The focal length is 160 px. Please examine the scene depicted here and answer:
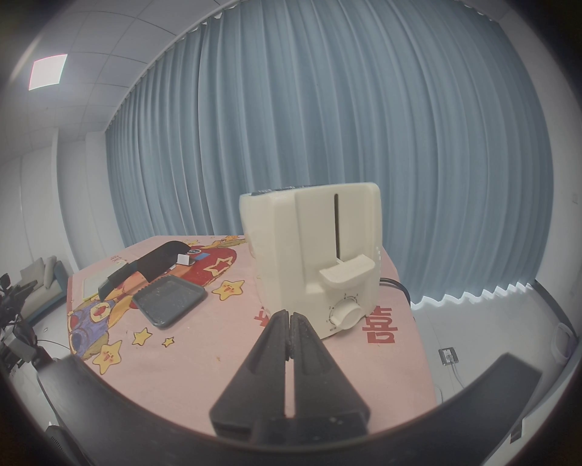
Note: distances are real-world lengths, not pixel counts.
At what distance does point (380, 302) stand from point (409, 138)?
0.98 meters

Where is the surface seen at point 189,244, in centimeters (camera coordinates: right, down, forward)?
(-39.2, 4.7, 54.2)

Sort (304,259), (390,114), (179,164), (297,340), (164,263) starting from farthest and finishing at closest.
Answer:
(179,164)
(390,114)
(164,263)
(304,259)
(297,340)

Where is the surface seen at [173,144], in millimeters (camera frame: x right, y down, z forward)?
(-1099, -825, 1134)

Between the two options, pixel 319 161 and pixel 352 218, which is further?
pixel 319 161

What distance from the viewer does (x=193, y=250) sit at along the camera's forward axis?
0.48m

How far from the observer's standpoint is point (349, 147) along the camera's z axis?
2.651 ft

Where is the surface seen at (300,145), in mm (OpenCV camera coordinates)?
(58, -534, 882)

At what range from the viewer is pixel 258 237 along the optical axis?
133mm

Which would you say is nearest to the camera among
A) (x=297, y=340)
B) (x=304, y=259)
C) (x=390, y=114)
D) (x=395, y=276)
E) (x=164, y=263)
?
(x=297, y=340)

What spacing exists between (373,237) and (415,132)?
3.307 ft

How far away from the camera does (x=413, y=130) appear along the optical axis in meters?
0.66

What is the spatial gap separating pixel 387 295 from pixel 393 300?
1.4 centimetres

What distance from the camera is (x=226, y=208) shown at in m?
1.20

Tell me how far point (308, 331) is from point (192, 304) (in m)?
0.23

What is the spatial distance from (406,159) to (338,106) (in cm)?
50.0

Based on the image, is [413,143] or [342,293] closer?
[342,293]

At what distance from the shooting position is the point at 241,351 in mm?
147

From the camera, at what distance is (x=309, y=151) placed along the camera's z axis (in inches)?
34.44

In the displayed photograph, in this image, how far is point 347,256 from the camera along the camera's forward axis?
143 mm

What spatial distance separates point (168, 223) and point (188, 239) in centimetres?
129.5

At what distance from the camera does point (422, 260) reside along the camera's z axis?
88.6 centimetres

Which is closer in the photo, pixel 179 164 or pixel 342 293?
pixel 342 293
